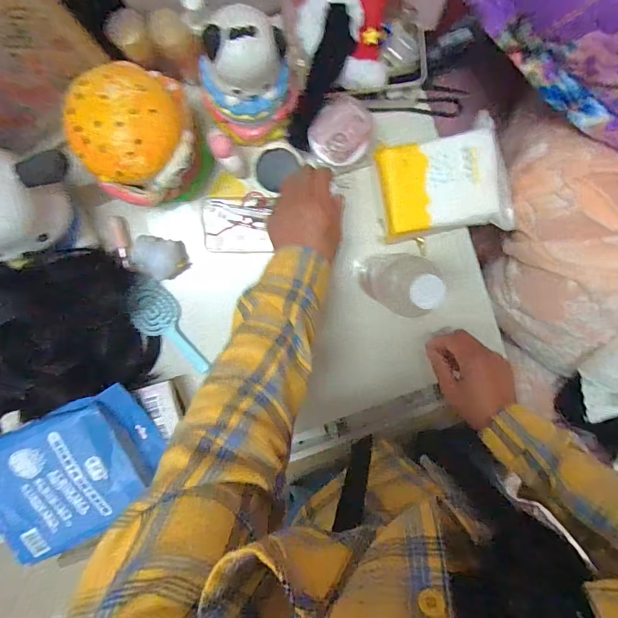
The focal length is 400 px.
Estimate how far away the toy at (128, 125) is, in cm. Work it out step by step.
Endpoints: (64, 133), (202, 133)
Physical span: about 15.9 cm
Span in the image = 202 - 64 = 138 px
Distance = focal length * physical span / span in the image = 400 * 15.9 / 138 = 46.1 cm
